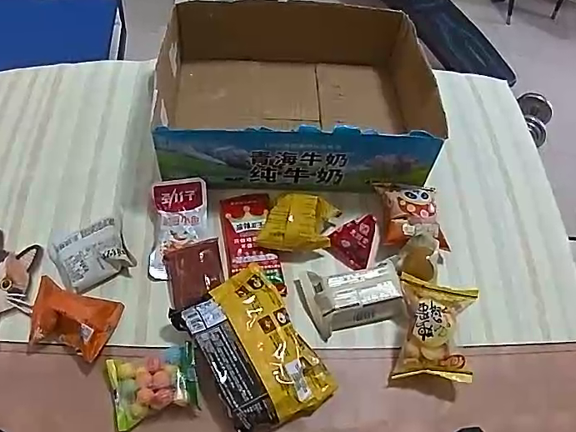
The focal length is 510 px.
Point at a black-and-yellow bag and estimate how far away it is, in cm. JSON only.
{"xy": [262, 361], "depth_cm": 50.1}
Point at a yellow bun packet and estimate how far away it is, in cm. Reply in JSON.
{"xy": [433, 331], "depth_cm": 50.0}
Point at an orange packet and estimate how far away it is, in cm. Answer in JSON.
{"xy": [75, 319], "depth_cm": 52.1}
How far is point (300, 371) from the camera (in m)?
0.50
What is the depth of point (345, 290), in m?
0.54
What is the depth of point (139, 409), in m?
0.51
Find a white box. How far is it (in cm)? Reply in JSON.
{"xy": [356, 299], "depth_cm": 53.5}
